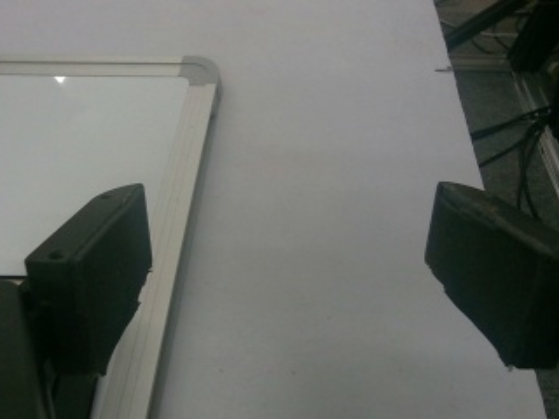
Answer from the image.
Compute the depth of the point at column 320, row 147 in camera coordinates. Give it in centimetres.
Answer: 21.0 centimetres
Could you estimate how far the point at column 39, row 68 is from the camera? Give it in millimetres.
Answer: 235 millimetres
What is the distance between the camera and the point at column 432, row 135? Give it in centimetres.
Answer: 21.6 centimetres
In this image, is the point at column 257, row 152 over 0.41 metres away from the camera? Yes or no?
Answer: No
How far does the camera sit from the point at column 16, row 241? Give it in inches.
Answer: 6.9 inches
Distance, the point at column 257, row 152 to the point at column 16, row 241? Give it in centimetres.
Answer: 12.7 centimetres
